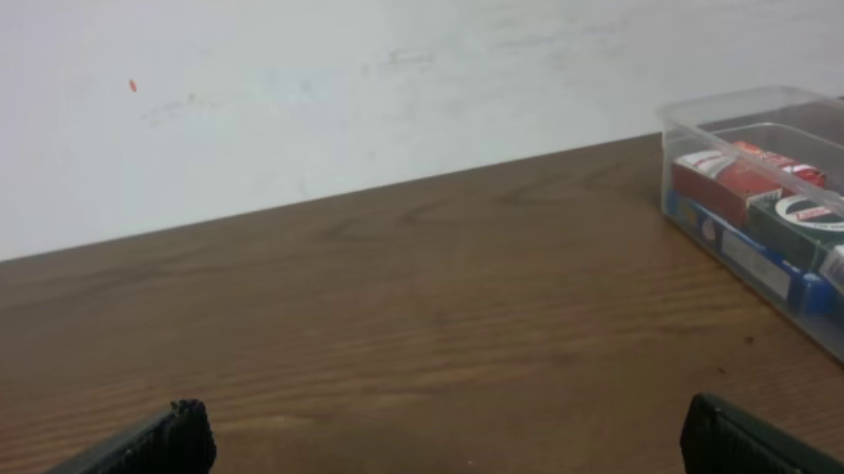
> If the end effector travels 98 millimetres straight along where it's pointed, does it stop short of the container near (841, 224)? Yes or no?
yes
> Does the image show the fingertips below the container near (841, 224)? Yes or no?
yes
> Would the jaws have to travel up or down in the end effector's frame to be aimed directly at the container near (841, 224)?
down
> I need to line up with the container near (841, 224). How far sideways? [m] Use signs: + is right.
0.267
